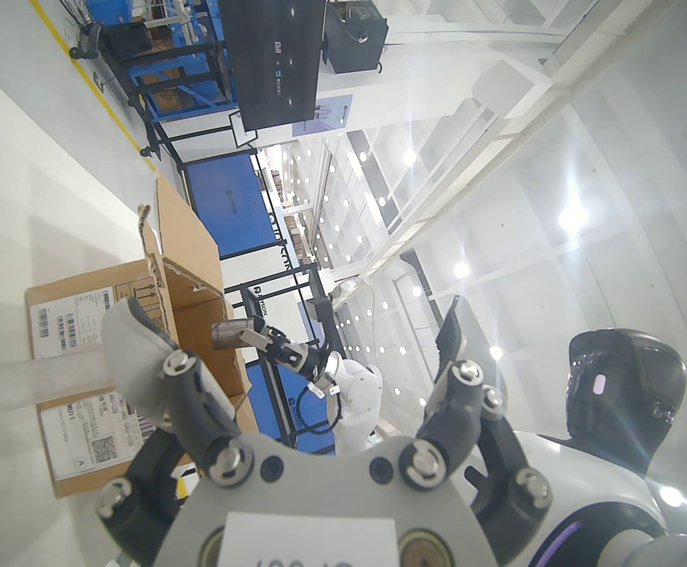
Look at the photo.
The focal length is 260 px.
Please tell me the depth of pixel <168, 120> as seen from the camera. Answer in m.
Approx. 2.925 m.
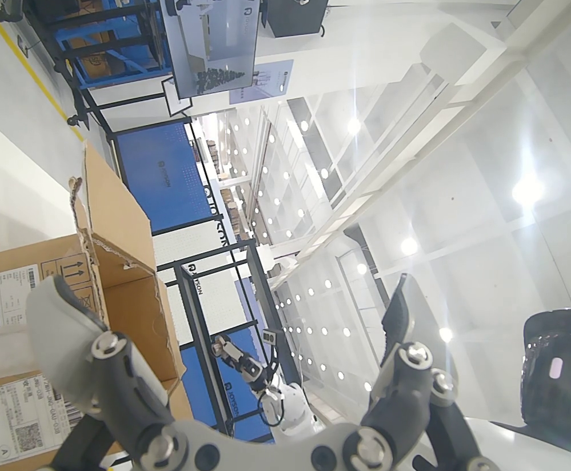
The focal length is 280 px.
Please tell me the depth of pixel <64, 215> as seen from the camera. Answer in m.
Approx. 0.564 m.
